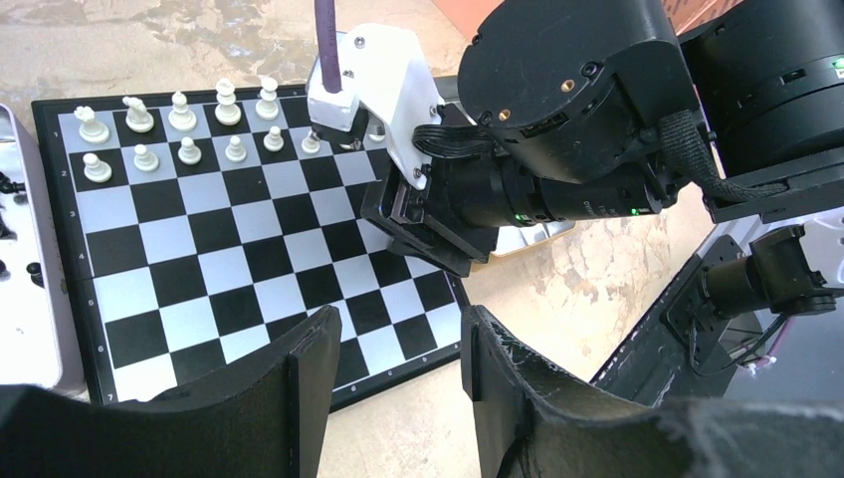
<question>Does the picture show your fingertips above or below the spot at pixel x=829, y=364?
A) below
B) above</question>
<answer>B</answer>
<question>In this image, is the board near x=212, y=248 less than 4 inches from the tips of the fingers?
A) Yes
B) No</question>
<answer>B</answer>
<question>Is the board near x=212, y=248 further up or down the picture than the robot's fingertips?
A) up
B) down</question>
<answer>A</answer>
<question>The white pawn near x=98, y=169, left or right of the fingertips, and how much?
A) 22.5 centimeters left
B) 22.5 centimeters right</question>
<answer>A</answer>
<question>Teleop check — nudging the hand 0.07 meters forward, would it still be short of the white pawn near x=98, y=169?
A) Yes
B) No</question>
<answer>A</answer>
